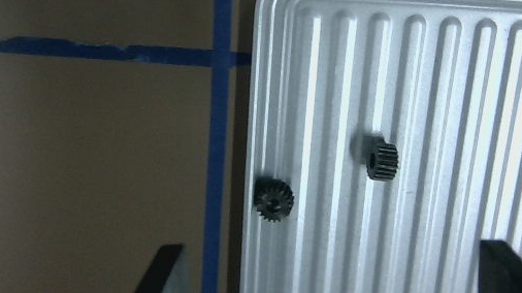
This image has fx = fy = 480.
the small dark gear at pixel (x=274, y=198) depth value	11in.
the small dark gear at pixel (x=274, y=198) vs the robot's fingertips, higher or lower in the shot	Higher.
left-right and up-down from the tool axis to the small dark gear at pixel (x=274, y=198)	Left: 1in, down: 1in.
